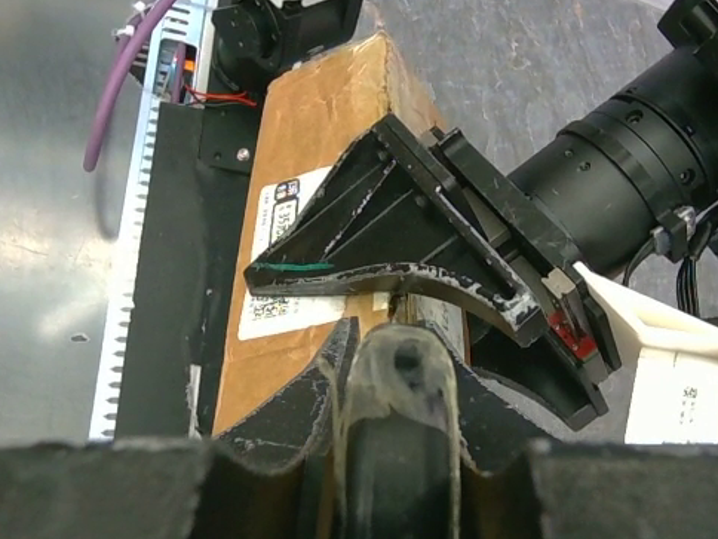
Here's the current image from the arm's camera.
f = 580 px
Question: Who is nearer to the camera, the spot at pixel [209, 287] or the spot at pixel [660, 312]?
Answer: spot at pixel [660, 312]

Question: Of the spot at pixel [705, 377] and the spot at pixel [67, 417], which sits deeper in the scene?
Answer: spot at pixel [67, 417]

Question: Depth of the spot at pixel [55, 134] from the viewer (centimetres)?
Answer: 44.7

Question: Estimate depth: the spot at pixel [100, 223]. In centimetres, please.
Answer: 44.5

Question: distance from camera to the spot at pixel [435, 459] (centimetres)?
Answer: 7.3

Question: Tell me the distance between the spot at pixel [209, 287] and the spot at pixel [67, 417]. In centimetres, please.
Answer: 13.1

